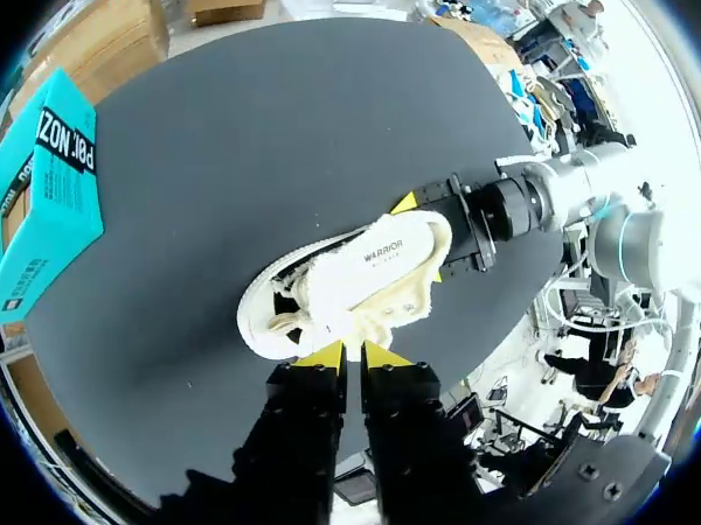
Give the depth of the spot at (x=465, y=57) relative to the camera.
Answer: 15.3 inches
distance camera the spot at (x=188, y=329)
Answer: 9.3 inches
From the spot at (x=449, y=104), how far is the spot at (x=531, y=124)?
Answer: 28.5 inches
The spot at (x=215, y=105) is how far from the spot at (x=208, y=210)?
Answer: 5.9 inches
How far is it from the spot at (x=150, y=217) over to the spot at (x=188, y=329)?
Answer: 5.6 inches
